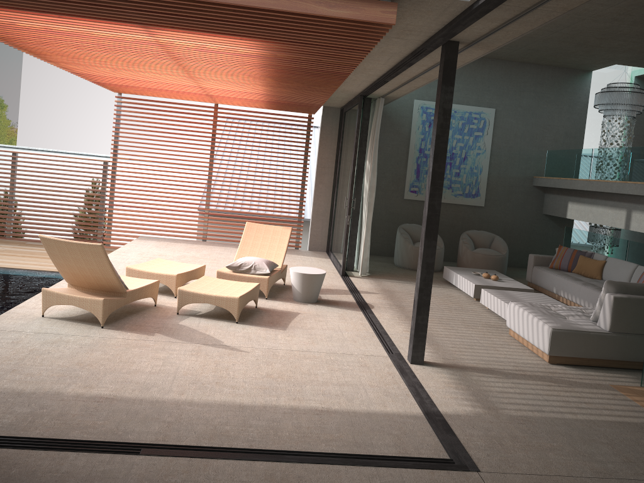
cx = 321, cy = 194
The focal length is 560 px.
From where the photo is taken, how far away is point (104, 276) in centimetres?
542

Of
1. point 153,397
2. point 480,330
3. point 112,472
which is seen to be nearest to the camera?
point 112,472

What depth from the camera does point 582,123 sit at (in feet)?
38.7

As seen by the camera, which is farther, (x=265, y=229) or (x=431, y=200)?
(x=265, y=229)

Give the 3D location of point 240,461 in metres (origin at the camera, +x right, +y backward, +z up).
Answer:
(-0.46, -3.16, -1.52)

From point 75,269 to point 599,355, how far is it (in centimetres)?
523

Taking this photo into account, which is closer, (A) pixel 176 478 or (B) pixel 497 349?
(A) pixel 176 478

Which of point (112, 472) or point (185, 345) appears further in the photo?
point (185, 345)

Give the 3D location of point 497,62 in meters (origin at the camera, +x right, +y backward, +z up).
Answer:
(3.64, -11.54, 2.75)

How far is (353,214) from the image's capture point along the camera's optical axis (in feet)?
30.8

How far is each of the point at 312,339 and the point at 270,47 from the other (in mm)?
2879

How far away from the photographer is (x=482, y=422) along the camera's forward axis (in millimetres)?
3998

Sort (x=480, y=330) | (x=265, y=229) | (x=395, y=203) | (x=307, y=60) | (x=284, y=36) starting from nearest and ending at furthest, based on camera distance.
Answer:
1. (x=284, y=36)
2. (x=307, y=60)
3. (x=480, y=330)
4. (x=265, y=229)
5. (x=395, y=203)

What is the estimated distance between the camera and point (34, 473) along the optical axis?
9.38 feet

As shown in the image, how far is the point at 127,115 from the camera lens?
36.1 feet

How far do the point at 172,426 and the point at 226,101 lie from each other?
7716mm

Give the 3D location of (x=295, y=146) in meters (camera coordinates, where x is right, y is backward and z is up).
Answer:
(-0.53, -11.33, 0.99)

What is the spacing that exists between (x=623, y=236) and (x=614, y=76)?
343 centimetres

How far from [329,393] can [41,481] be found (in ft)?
6.89

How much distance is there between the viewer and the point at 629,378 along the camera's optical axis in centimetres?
530

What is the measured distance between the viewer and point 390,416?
4006mm

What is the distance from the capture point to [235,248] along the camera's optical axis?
1081cm

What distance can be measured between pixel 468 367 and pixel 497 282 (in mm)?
3533
